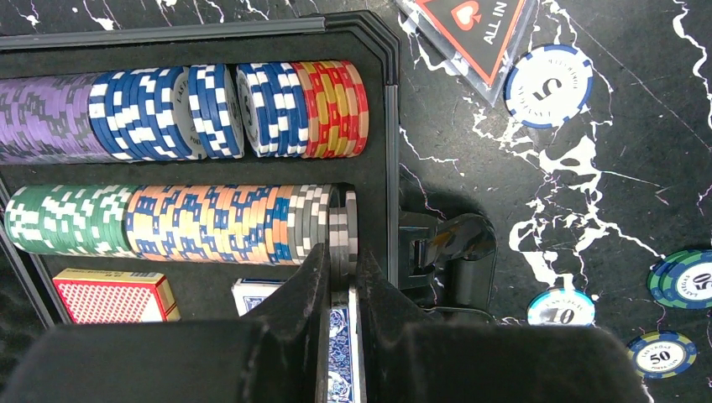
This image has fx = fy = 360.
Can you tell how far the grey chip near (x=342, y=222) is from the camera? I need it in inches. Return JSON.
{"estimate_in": 5.6}
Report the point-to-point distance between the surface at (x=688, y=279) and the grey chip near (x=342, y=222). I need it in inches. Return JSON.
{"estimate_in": 8.3}
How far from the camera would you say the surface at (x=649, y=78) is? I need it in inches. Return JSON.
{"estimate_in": 6.7}
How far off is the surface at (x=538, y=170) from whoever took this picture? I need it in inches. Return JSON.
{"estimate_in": 7.8}
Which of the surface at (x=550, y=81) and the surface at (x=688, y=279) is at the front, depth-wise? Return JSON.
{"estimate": "surface at (x=550, y=81)"}
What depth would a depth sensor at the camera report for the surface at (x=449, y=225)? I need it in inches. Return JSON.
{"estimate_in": 7.3}
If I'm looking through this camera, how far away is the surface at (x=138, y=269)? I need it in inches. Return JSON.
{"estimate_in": 7.8}
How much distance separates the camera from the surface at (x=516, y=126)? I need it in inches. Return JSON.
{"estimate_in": 7.4}
